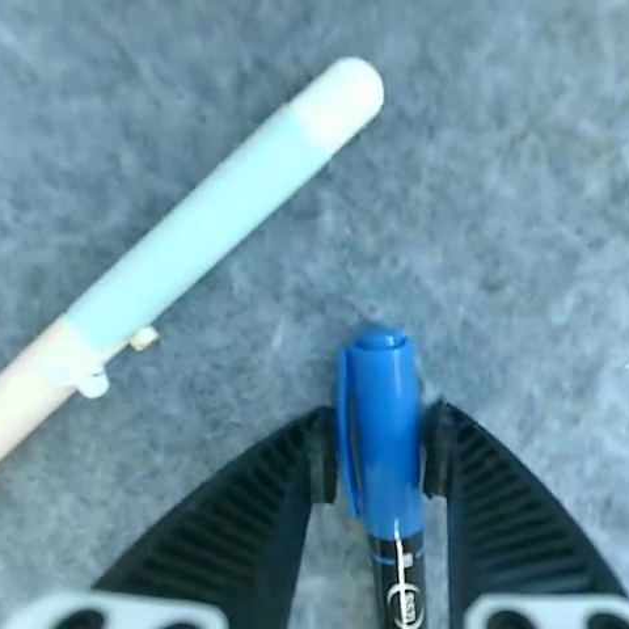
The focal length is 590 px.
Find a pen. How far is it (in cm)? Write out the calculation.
Pixel: (379, 419)
Endpoints: (343, 481), (419, 478)
Size in the image = √((419 - 343)² + (481 - 478)²) = 76 px
True size ≈ 1.5 cm
Depth = focal length · true size / size in the image = 590 · 1.5 / 76 = 11.6 cm
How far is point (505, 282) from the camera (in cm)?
11.3
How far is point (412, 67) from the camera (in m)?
0.106
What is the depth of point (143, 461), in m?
0.125
